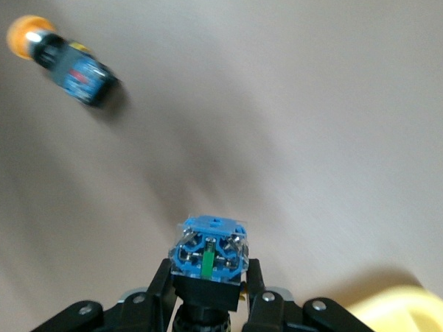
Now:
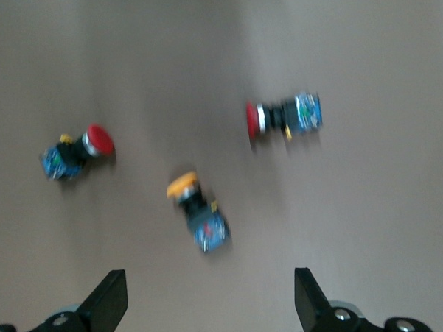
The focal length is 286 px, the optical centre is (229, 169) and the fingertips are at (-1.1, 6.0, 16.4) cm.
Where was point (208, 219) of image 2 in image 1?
[74, 60]
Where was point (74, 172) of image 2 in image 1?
out of view
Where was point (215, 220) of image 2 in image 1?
[86, 60]
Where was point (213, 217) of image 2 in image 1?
[81, 57]
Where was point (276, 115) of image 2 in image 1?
out of view
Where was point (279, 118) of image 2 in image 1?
out of view
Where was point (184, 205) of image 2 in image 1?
[38, 53]
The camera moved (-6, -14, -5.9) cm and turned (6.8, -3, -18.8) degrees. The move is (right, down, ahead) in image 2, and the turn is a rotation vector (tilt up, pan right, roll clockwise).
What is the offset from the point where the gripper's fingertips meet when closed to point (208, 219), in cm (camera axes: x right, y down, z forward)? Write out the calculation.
Match in image 1: (74, 60)
Lens distortion: small
With the camera's turn undone = (74, 60) rotated by (-6.8, 3, 18.8) degrees = (134, 61)
Parallax in y = 61 - 219 = -158 px
Pixels from centre = 61 - 169 = -108 px
Depth = (focal length × move down - pixels from centre × move ahead) / parallax = (286 × (-14) - (-108) × (-5.9)) / (-158) = (-4004 - 637.2) / (-158) = -4641.2 / (-158) = 29.4 cm
Right of the camera = (x - centre x) × depth / focal length = (208 - 229) × 29.4 / 286 = -2.2 cm
Down from the camera = (y - centre y) × depth / focal length = (219 - 169) × 29.4 / 286 = 5.1 cm
Offset = (right, down, depth) - fingertips = (-2.2, 5.1, 29.4) - (-1.1, 6.0, 16.4) = (-1.1, -0.9, 13.0) cm
Would closing now pinch that exact spot? no
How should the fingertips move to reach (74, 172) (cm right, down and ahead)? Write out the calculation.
Match in image 1: out of view, so can't triangulate
Depth ≈ 34.1 cm
Right of the camera = (x - centre x) × depth / focal length = (74 - 229) × 34.1 / 286 = -18.5 cm
Down from the camera = (y - centre y) × depth / focal length = (172 - 169) × 34.1 / 286 = 0.4 cm
Offset = (right, down, depth) - fingertips = (-18.5, 0.4, 34.1) - (-1.1, 6.0, 16.4) = (-17.4, -5.6, 17.7) cm
Would closing now pinch that exact spot? no
